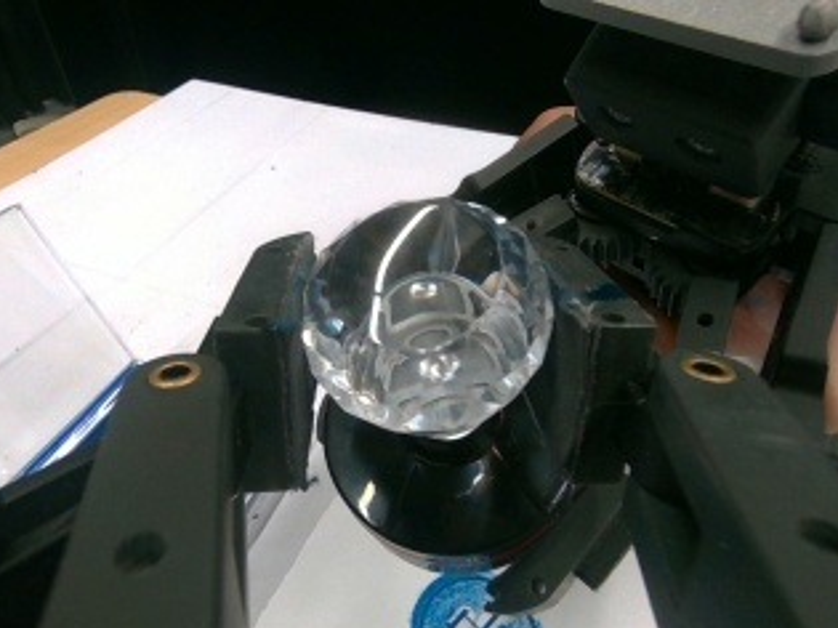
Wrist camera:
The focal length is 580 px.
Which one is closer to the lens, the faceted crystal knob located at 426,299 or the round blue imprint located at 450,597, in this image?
faceted crystal knob

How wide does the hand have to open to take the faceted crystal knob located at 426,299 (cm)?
4.1

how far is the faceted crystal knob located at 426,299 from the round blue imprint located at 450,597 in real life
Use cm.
15.3

